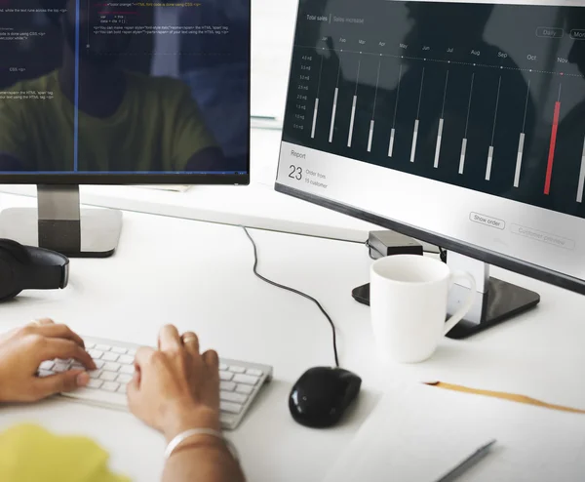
The white coffee mug at pixel (412, 305) lies at roughly 1.27 meters from the camera.
distance from the monitor stand at pixel (486, 298) to the silver bracelet at pixel (199, 432) is roughly 0.49 meters
The silver bracelet at pixel (199, 432) has a depth from the camera of 1.11 meters.
The distance between the camera and the monitor stand at pixel (486, 298) comes out to 1.44 meters.
From the lens, the white keyboard at pixel (122, 373) is about 1.24 meters away.
